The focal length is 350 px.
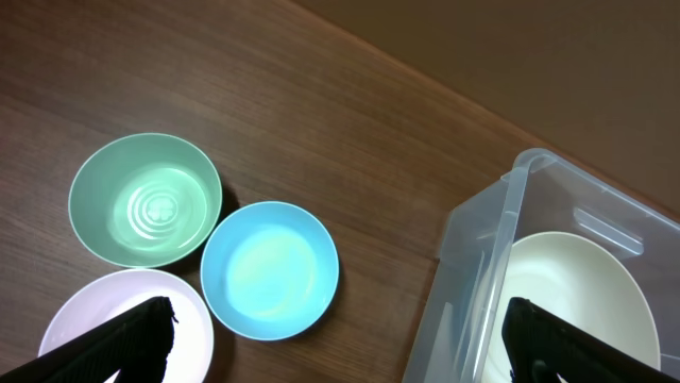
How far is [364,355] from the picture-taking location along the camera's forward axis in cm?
34.7

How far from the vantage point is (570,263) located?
360mm

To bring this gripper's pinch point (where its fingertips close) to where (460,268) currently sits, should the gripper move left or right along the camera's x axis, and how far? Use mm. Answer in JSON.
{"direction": "right", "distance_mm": 111}

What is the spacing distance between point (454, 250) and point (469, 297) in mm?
85

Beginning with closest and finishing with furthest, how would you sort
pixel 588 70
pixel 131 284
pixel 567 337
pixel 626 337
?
pixel 567 337 < pixel 131 284 < pixel 626 337 < pixel 588 70

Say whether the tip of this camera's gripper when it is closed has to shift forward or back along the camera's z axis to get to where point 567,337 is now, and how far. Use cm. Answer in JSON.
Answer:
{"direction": "back", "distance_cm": 2.5}

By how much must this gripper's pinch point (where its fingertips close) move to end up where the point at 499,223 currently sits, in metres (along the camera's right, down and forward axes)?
(0.130, -0.009, 0.184)

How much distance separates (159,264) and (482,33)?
40.5 centimetres

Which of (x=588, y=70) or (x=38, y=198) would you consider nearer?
(x=38, y=198)

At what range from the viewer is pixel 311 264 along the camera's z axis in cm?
35.3

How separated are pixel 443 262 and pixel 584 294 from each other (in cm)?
15.4

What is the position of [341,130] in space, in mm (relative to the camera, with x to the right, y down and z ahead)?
(0, -75, 415)

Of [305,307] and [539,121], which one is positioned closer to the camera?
[305,307]

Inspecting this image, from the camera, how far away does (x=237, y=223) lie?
0.323 metres

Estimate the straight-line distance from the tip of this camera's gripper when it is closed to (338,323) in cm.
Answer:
27.3

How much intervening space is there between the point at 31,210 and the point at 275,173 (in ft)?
0.741

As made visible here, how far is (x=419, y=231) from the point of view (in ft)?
1.318

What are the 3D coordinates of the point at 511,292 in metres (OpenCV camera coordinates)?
(0.183, 0.106, 0.369)

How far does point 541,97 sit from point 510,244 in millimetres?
251

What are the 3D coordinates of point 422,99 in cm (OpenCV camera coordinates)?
(10.8, -12.4, 45.8)

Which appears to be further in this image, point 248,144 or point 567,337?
point 248,144

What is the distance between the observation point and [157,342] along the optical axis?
0.088 meters

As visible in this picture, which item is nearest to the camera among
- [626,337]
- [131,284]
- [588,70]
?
[131,284]

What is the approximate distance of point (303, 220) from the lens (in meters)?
0.337

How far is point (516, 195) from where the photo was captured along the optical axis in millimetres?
287

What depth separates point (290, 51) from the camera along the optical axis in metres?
0.431

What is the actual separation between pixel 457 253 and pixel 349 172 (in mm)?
148
